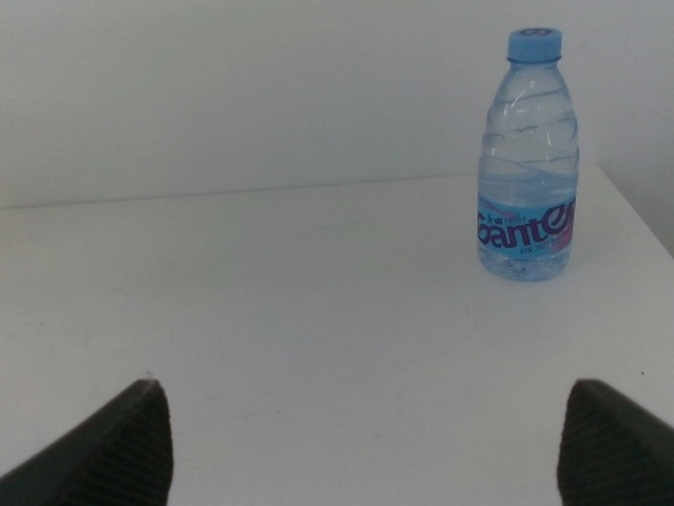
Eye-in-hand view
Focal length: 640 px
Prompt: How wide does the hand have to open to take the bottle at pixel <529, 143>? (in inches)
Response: Somewhere near 2.3in.

